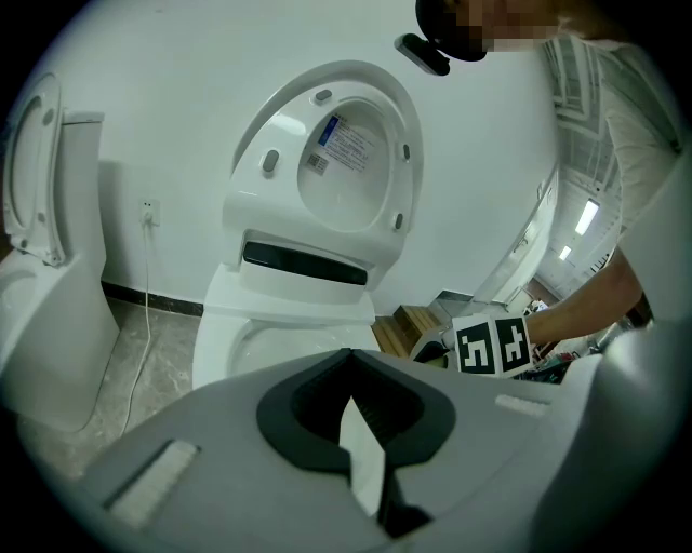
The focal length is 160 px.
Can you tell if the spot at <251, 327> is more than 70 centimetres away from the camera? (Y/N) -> N
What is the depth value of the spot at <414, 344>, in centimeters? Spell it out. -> Ninety-two centimetres
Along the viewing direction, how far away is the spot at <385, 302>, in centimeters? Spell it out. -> Ninety-eight centimetres
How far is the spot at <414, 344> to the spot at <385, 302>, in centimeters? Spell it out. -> Thirty-two centimetres
